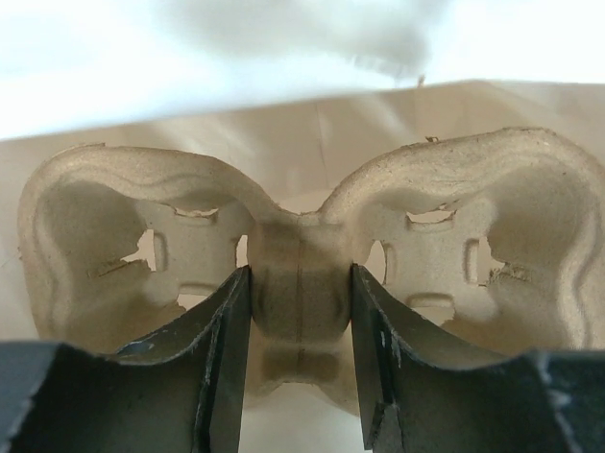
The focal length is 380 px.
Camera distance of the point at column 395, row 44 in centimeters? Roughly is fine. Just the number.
27
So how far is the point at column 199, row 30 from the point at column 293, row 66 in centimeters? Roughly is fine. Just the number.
7
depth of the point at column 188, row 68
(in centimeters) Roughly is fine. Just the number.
28
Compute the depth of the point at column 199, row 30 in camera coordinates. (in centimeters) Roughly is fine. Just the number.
27
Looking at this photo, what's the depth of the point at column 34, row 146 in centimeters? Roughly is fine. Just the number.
29
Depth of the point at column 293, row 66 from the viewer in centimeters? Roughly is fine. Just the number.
28
